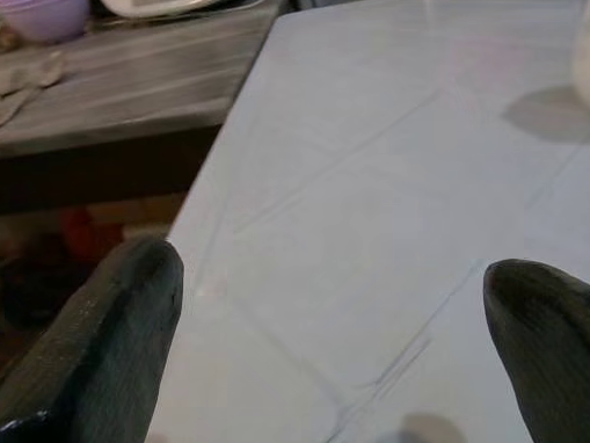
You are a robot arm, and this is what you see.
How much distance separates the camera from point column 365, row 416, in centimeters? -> Roughly 14.0 cm
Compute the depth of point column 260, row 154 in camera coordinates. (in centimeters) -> Roughly 30.8 cm
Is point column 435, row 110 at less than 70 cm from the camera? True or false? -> True
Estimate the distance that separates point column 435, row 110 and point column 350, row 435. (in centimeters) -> Roughly 23.5 cm
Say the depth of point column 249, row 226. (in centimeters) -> Roughly 24.0 cm
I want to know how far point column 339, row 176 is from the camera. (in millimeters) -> Roughly 264 mm
